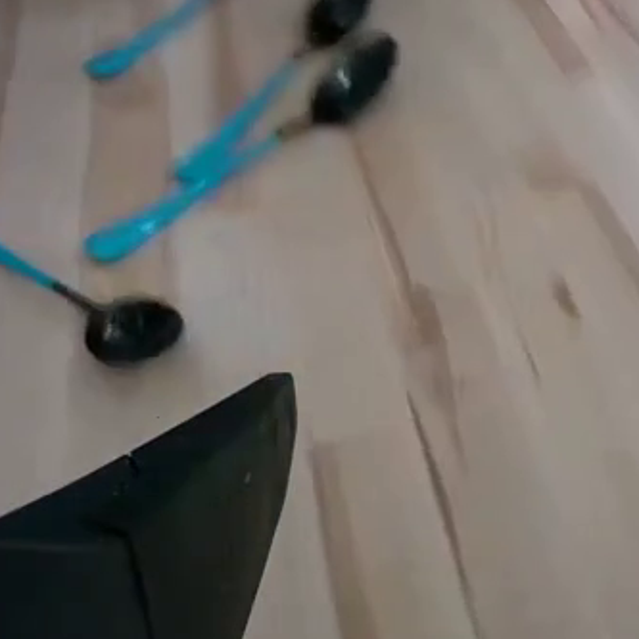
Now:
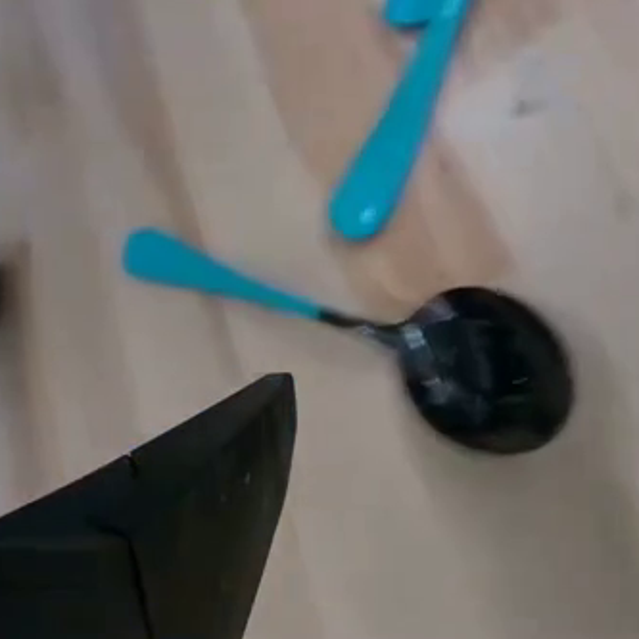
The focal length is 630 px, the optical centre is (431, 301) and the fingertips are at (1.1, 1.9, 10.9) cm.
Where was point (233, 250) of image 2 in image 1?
[4, 235]
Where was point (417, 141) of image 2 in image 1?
[156, 230]
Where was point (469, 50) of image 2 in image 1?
[207, 203]
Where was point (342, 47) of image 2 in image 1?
[141, 169]
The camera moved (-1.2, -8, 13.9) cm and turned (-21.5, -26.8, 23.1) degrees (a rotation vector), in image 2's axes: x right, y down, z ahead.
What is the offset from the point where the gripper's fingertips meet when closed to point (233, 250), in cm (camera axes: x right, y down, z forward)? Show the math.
Match in image 1: (4, 235)
Lens distortion: small
Corrected for the turn = (4, 235) rotated by (21.5, 26.8, -23.1) degrees = (295, 119)
Disparity in y = 119 - 250 = -131 px
Pixels from centre = 119 - 301 = -182 px
Depth = (focal length * move down - pixels from centre * move ahead) / disparity = (630 * (-8) - (-182) * 13.9) / (-131) = (-5040 - (-2529.8)) / (-131) = -2510.2 / (-131) = 19.2 cm
Right of the camera = (x - centre x) * depth / focal length = (233 - 431) * 19.2 / 630 = -6.0 cm
Down from the camera = (y - centre y) * depth / focal length = (250 - 301) * 19.2 / 630 = -1.6 cm
Offset = (right, down, depth) - fingertips = (-6.0, -1.6, 19.2) - (1.1, 1.9, 10.9) = (-7.1, -3.5, 8.3) cm
Would the fingertips close on that exact spot? no
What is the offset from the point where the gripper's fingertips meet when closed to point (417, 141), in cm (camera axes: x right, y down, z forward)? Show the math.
Match in image 1: (156, 230)
Lens distortion: small
Corrected for the turn = (156, 230) rotated by (21.5, 26.8, -23.1) degrees = (399, 50)
Disparity in y = 50 - 141 = -91 px
Pixels from centre = 50 - 301 = -251 px
Depth = (focal length * move down - pixels from centre * move ahead) / disparity = (630 * (-8) - (-251) * 13.9) / (-91) = (-5040 - (-3488.9)) / (-91) = -1551.1 / (-91) = 17.0 cm
Right of the camera = (x - centre x) * depth / focal length = (417 - 431) * 17.0 / 630 = -0.4 cm
Down from the camera = (y - centre y) * depth / focal length = (141 - 301) * 17.0 / 630 = -4.3 cm
Offset = (right, down, depth) - fingertips = (-0.4, -4.3, 17.0) - (1.1, 1.9, 10.9) = (-1.5, -6.2, 6.1) cm
Would the fingertips close on that exact spot? no
